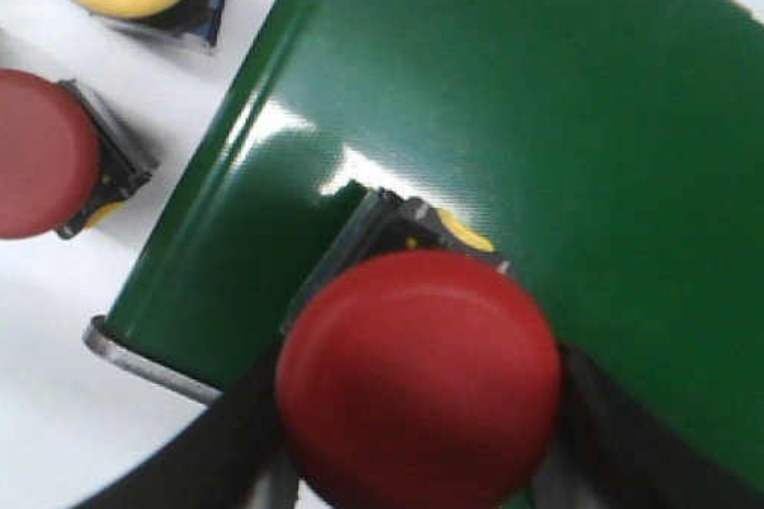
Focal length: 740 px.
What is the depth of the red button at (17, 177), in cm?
16.0
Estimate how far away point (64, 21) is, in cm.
23.2
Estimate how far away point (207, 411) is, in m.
0.10
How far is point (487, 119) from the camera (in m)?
0.19
